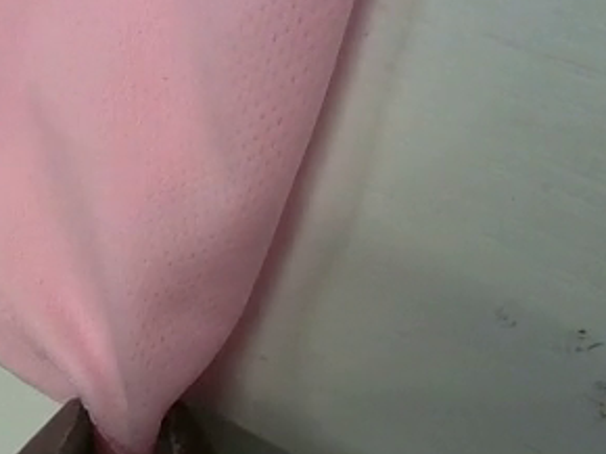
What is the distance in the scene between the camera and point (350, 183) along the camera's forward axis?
0.112 m

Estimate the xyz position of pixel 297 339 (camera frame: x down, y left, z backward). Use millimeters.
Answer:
(17, 1, -124)

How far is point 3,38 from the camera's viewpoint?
0.448 ft

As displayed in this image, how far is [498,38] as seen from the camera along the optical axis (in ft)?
0.316

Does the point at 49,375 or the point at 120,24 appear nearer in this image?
the point at 120,24

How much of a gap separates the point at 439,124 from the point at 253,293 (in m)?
0.040

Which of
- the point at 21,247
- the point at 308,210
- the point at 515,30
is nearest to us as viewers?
the point at 515,30

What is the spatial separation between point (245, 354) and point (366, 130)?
43mm

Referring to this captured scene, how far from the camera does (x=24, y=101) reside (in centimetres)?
13.6

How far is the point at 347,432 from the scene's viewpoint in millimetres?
123

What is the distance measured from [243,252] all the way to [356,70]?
0.028m

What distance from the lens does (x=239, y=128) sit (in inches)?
4.24

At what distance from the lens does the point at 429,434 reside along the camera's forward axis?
114 mm

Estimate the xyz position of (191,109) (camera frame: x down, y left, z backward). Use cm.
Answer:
(-1.6, 1.5, -11.1)

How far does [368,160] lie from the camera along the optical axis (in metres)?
0.109

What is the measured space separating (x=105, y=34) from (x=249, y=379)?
5.8 cm

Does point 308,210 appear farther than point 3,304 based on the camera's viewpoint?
No

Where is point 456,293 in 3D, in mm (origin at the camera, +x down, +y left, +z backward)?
(9, -19, -107)

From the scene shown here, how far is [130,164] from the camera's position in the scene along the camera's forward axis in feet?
0.392

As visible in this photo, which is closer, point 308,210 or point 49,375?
point 308,210

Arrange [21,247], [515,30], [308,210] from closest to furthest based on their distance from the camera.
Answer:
[515,30]
[308,210]
[21,247]

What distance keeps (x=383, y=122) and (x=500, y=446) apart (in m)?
0.044
